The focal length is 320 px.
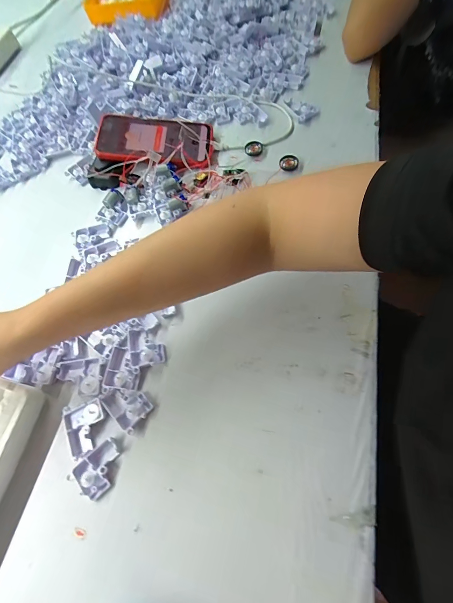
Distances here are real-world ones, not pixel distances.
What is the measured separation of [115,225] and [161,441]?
28.6 cm

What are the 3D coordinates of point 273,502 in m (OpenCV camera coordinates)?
(0.043, 0.181, 0.287)

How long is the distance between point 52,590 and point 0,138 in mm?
634

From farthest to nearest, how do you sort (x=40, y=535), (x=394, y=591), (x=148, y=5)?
1. (x=148, y=5)
2. (x=394, y=591)
3. (x=40, y=535)

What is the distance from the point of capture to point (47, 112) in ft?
1.71

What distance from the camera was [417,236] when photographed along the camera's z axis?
0.20 meters

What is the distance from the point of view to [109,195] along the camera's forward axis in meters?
0.44

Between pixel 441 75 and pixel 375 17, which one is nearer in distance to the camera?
pixel 375 17

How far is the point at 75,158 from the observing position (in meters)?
0.50

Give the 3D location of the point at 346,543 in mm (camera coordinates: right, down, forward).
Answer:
(101, 204, 268)

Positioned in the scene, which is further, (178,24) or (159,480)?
(178,24)

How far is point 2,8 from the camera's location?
0.66 m

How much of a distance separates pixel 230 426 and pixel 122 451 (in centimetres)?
11.0

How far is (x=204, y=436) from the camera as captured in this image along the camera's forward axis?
12.46 inches

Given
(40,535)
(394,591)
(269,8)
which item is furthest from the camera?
(269,8)

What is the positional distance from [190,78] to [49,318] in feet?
1.55

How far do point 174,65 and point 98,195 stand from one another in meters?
0.28

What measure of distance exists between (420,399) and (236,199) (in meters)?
0.23

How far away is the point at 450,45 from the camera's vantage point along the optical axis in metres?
0.58

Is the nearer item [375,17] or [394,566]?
[394,566]

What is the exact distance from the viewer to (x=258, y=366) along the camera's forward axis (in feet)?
1.10

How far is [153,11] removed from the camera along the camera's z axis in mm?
625

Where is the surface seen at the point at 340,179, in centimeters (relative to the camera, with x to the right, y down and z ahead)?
(8.5, -9.2, 23.8)
